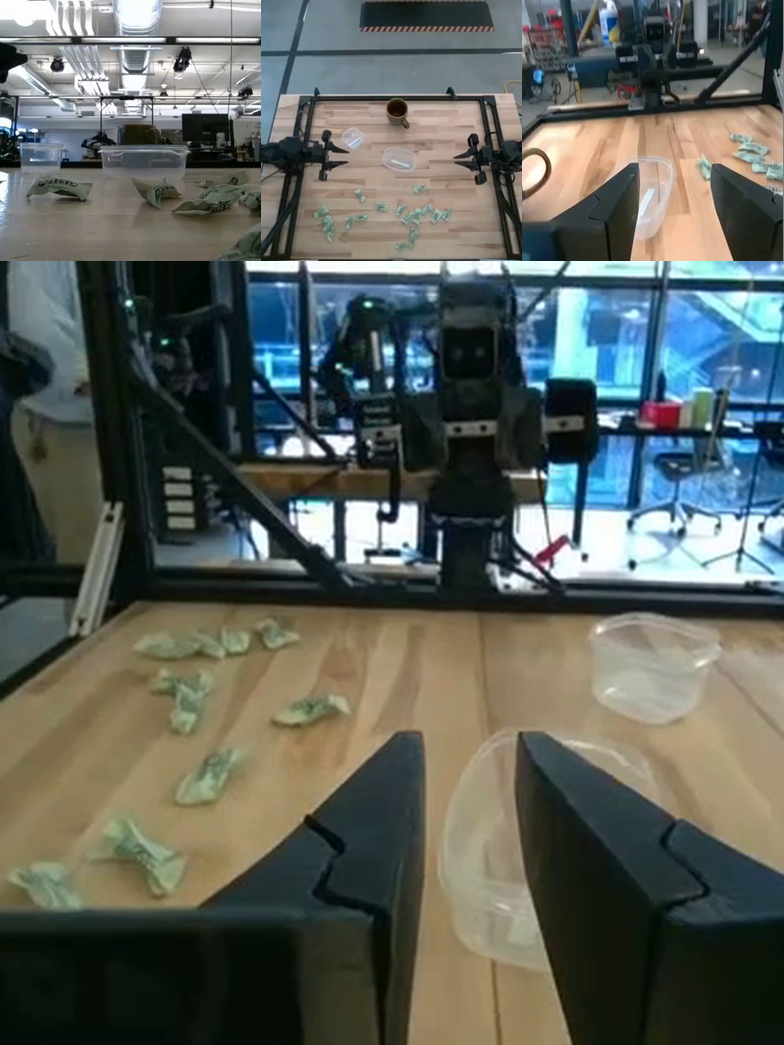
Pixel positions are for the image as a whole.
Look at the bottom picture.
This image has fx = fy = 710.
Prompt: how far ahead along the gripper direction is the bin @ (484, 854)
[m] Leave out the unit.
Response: 0.221

